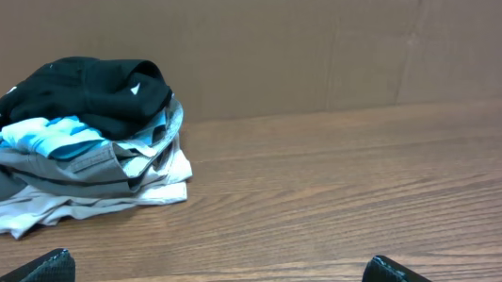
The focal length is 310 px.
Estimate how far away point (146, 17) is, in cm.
50.6
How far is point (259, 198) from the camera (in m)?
0.39
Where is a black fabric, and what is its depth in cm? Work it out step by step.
Pixel: (79, 86)
Edge pixels: (7, 93), (168, 101)
Apparent span = √((168 - 7)² + (101 - 93)²) = 161 px
Actual span ≈ 20.2 cm
Distance = focal length · actual span / apparent span = 310 · 20.2 / 161 = 38.9 cm
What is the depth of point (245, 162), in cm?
47.2
